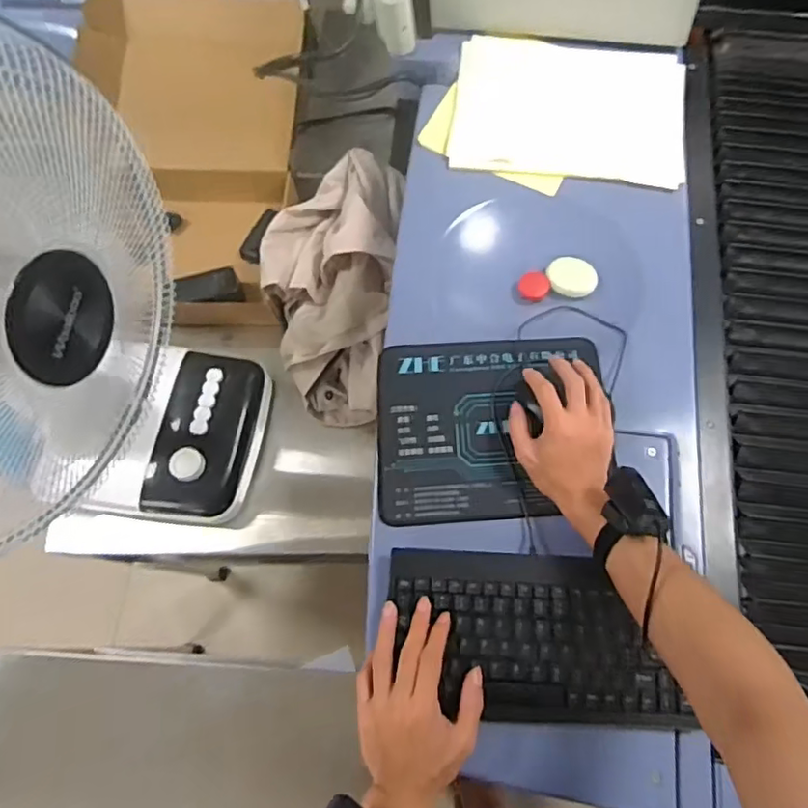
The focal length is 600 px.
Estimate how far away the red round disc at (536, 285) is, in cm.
76.8
